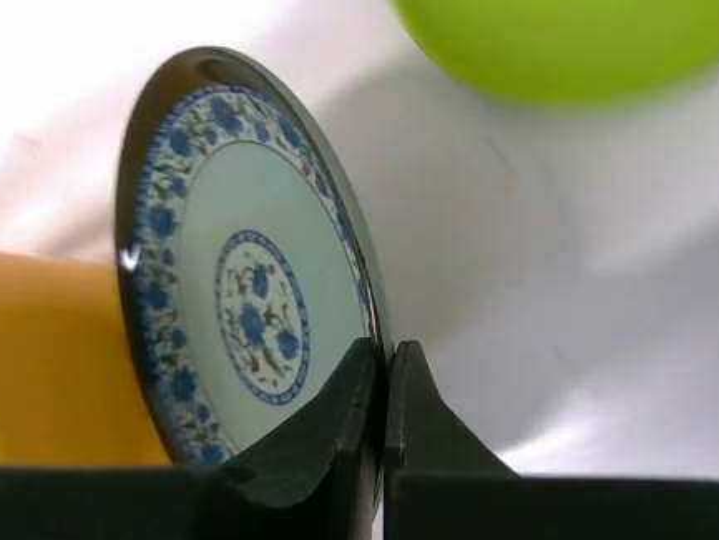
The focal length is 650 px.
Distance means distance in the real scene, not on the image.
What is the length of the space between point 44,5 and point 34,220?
0.119 meters

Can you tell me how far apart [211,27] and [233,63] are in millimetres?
153

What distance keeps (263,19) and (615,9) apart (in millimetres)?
156

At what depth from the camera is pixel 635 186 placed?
218 millimetres

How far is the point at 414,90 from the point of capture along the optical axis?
0.260 m

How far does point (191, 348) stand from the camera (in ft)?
0.767

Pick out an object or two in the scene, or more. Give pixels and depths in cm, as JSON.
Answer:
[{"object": "glossy blue-patterned plate", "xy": [249, 304], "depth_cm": 20.5}]

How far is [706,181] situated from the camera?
206 mm

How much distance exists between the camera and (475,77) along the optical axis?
23.7cm

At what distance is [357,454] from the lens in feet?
0.278

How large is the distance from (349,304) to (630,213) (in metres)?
0.112

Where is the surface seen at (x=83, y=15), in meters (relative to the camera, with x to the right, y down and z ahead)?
(-0.146, -0.135, 0.357)

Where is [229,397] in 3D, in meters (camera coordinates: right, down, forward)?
(-0.043, 0.043, 0.223)

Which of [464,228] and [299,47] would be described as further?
[299,47]

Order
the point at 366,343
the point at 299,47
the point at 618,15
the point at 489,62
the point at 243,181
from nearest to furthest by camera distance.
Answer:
1. the point at 366,343
2. the point at 243,181
3. the point at 618,15
4. the point at 489,62
5. the point at 299,47

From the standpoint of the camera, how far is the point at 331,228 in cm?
16.8

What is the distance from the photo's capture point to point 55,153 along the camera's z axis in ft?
1.207
